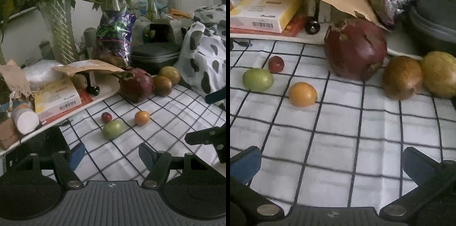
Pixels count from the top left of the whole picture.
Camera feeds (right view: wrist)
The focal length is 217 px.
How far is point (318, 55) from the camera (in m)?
0.302
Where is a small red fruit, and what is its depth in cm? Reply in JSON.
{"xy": [276, 64], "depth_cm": 27.2}
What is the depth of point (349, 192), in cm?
17.8
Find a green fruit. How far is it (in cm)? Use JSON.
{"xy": [258, 80], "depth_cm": 24.2}
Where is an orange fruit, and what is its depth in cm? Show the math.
Pixel: (302, 94)
Edge pixels: (287, 94), (317, 94)
Size in pixels = 317 - 287 = 30 px
Physical size ≈ 3.3 cm
Depth = focal length × physical size / size in pixels = 217 × 3.3 / 30 = 23.9 cm
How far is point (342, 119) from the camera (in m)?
0.233
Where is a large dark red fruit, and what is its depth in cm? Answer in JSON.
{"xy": [355, 48], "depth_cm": 23.3}
